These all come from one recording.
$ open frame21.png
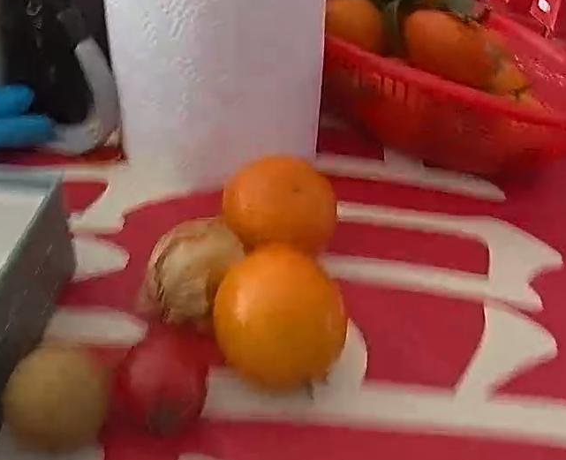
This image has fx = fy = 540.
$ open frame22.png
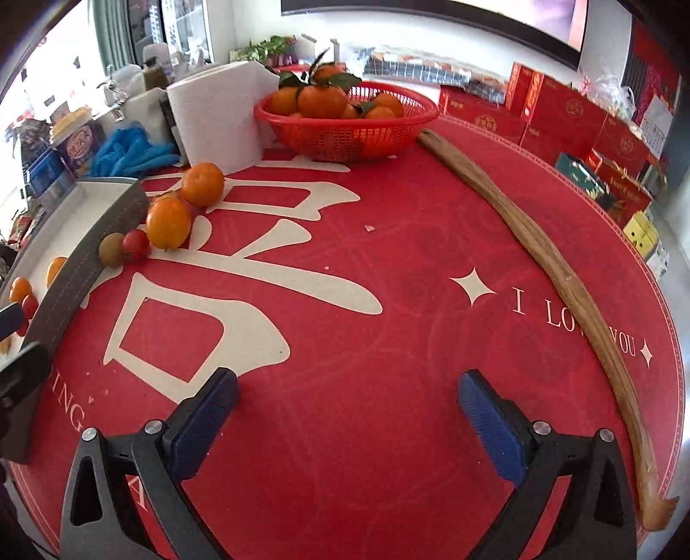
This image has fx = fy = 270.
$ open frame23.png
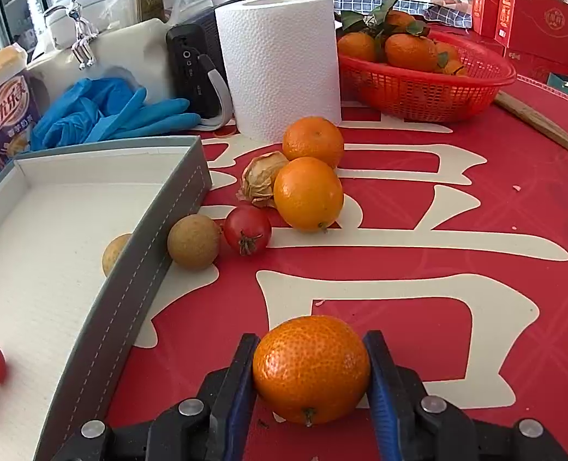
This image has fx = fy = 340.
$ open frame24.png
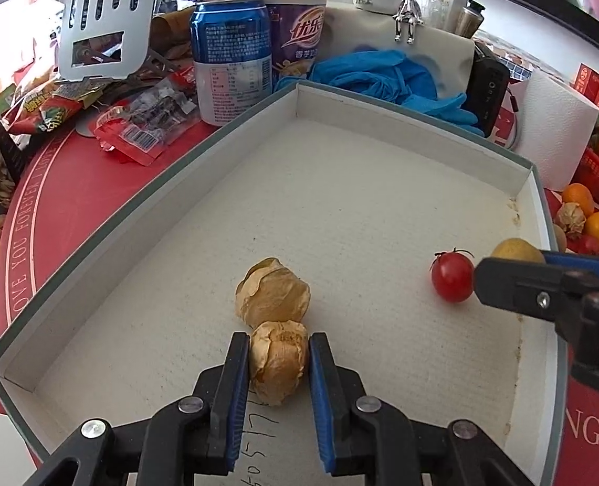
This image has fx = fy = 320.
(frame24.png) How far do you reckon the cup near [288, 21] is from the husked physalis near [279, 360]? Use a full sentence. The segment joining the cup near [288, 21] and the husked physalis near [279, 360] has a length of 10 inches.
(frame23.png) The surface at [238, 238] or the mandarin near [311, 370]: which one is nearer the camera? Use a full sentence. Between the surface at [238, 238] and the mandarin near [311, 370], the one more in the foreground is the mandarin near [311, 370].
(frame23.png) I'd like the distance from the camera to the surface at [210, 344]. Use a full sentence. Looking through the camera, the surface at [210, 344] is about 5 inches away.
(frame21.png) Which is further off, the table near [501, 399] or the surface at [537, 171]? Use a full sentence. Given the table near [501, 399] and the surface at [537, 171], the farther one from the lens is the surface at [537, 171].
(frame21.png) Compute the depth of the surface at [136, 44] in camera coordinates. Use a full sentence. The surface at [136, 44] is at a depth of 7 inches.
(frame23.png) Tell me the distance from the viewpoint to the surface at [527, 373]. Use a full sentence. From the lens, the surface at [527, 373] is about 4 inches away.
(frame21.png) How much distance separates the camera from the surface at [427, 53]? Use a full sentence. The surface at [427, 53] is at a depth of 8 inches.
